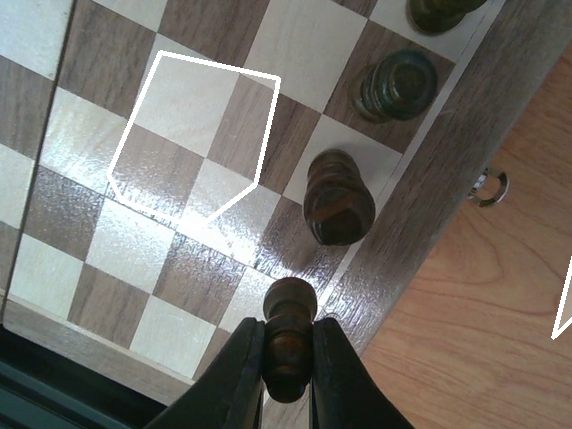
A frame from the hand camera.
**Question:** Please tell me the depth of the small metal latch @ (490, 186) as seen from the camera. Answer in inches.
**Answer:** 5.2

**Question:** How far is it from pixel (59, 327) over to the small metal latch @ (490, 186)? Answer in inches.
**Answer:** 7.4

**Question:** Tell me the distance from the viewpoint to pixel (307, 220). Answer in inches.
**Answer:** 2.9

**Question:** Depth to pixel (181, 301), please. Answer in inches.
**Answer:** 5.5

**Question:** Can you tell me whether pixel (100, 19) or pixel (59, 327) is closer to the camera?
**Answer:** pixel (100, 19)

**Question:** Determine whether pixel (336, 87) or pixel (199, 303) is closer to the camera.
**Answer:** pixel (336, 87)

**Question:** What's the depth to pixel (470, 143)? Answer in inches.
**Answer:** 4.4

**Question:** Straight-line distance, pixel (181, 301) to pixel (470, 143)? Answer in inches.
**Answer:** 4.7

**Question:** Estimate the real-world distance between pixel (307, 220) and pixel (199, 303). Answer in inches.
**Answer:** 3.3

